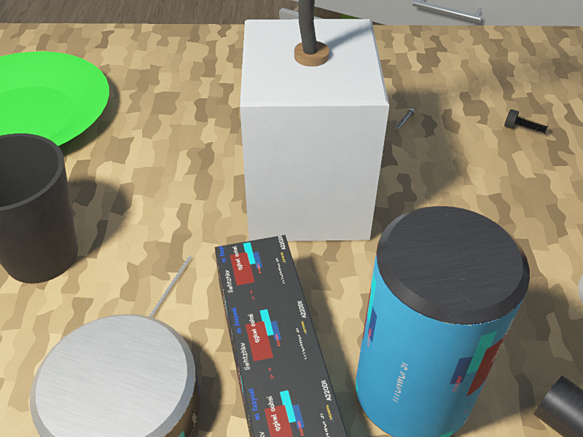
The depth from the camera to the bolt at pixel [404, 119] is 20.7 in.
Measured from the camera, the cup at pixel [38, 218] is 14.5 in away.
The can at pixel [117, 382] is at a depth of 12.8 in.
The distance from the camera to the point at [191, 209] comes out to 18.1 in.
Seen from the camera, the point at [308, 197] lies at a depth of 16.0 in.
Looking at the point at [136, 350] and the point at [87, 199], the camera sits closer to the point at [136, 350].
